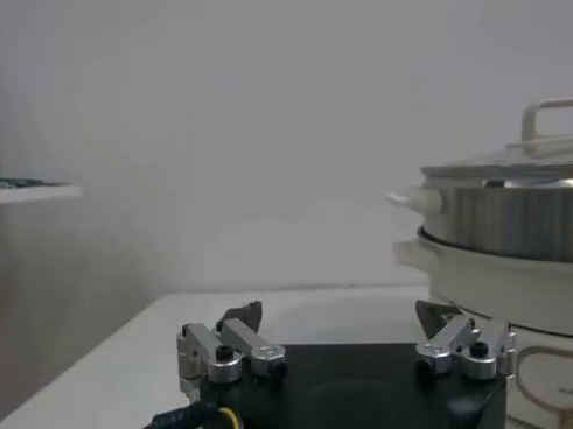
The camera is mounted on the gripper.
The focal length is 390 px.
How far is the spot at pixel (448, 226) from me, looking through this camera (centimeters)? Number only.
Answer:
35.0
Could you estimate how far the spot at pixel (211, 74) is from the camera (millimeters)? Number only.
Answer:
702
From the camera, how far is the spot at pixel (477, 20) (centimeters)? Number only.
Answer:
63.5
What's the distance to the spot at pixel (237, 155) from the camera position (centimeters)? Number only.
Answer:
71.6
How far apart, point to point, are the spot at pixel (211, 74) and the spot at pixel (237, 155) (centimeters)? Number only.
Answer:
15.0
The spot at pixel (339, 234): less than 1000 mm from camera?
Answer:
yes
